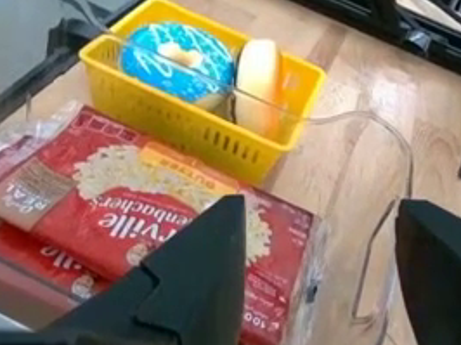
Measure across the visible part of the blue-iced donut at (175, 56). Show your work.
True size ≈ 7.8 cm
Opposite edges: (130, 37), (233, 82)
Size in pixels = √((233 - 130)² + (82 - 37)²) = 112 px
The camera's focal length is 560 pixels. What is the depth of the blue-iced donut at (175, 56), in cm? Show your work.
Depth = focal length · true size / size in pixels = 560 · 7.8 / 112 = 39.0 cm
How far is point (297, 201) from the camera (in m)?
0.398
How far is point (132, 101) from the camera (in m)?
0.366
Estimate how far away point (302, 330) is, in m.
0.286
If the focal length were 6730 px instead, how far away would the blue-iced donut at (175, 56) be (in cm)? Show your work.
Depth = focal length · true size / size in pixels = 6730 · 7.8 / 112 = 468.7 cm
